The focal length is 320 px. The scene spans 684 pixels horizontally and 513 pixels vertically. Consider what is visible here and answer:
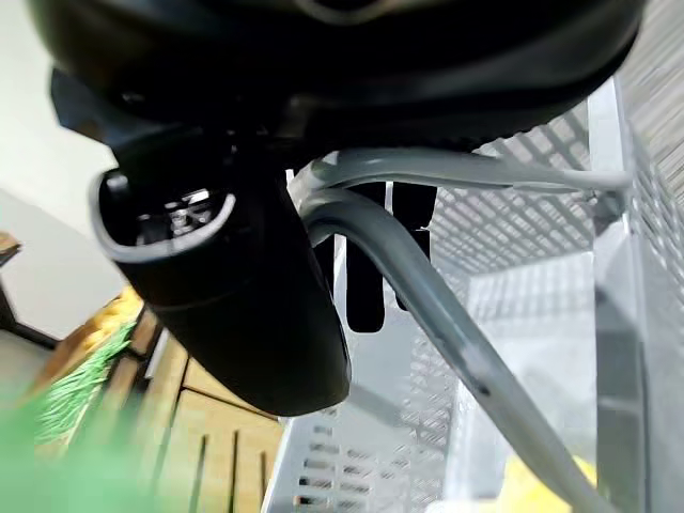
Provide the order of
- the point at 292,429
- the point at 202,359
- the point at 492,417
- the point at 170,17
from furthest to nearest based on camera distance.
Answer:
1. the point at 292,429
2. the point at 492,417
3. the point at 202,359
4. the point at 170,17

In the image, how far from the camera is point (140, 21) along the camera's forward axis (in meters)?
0.041

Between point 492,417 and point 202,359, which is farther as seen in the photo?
point 492,417

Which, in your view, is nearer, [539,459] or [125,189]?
[125,189]

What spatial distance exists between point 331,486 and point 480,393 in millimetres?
249

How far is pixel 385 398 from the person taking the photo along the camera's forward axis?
0.306 meters

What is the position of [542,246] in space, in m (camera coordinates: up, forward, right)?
(0.020, 0.327, 0.206)

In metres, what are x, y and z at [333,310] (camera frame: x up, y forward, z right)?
(-0.011, 0.076, -0.002)

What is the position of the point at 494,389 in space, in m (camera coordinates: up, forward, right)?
(-0.032, 0.084, 0.040)

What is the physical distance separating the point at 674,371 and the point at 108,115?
0.239 m

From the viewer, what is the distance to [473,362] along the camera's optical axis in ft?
0.272

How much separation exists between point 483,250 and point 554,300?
82mm

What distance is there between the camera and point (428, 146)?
7.6 cm

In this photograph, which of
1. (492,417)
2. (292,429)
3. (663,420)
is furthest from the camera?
(292,429)

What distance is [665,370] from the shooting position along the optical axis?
148 mm

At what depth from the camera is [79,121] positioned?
56 millimetres

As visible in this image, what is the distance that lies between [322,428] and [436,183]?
0.254m

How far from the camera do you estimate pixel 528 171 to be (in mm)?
110

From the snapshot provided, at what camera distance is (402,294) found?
0.083 metres

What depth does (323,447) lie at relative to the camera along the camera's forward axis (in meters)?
0.277

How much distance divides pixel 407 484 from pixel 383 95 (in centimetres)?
36.5

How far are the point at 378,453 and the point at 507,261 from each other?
24.3cm
